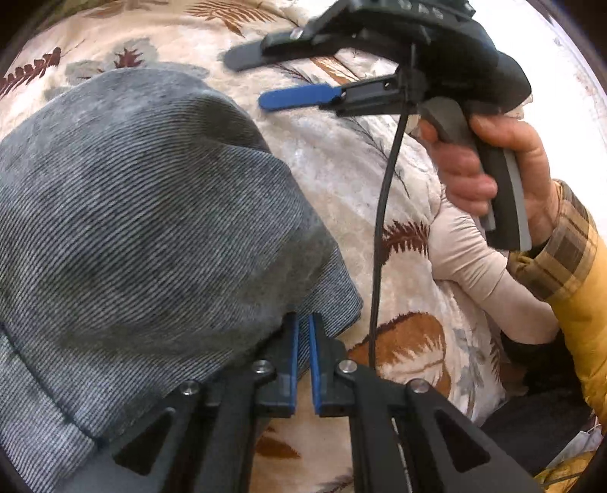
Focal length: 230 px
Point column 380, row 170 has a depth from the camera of 20.5 cm.
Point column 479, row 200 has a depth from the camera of 11.4 cm.
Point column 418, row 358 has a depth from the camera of 16.9 cm.
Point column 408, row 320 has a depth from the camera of 17.2 cm.
